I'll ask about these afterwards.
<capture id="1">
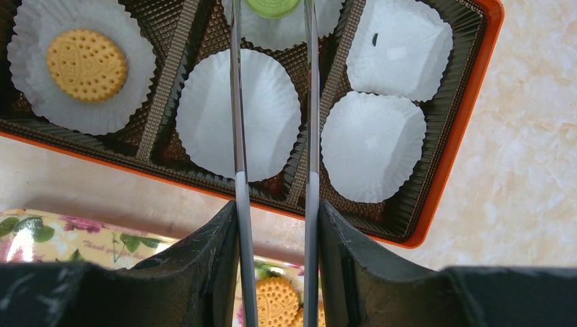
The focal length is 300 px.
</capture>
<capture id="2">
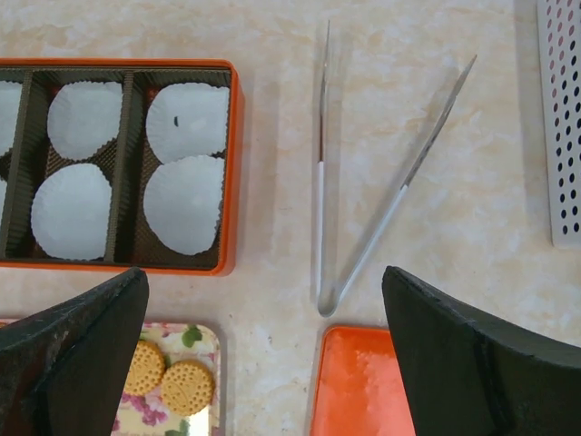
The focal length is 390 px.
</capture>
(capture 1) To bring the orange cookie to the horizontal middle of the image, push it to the right.
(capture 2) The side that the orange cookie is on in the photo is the left.
